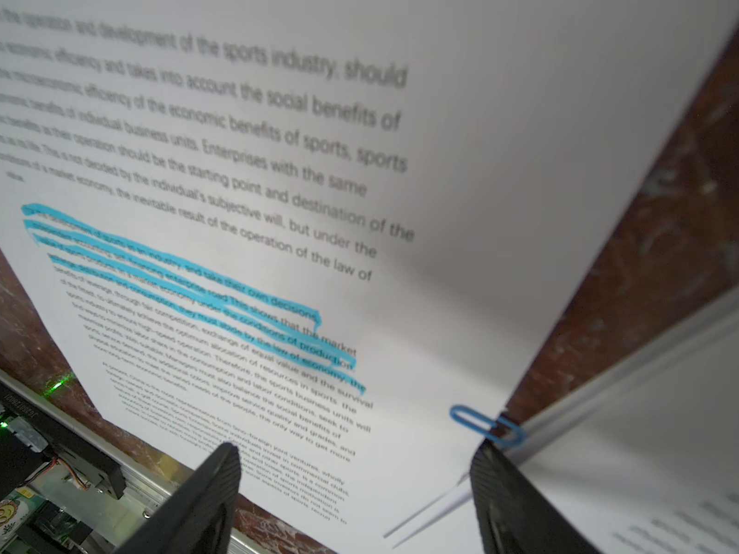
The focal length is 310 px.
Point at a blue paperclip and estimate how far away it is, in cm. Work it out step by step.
Pixel: (457, 408)
Edges: (456, 405), (521, 443)
Span in the image = √((521 - 456)² + (443 - 405)²) = 75 px
Actual span ≈ 2.0 cm
Distance from the camera = focal length × actual span / span in the image = 310 × 2.0 / 75 = 8.3 cm
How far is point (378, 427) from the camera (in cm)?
10.7
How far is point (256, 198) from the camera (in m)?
0.078
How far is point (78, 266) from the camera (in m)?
0.126
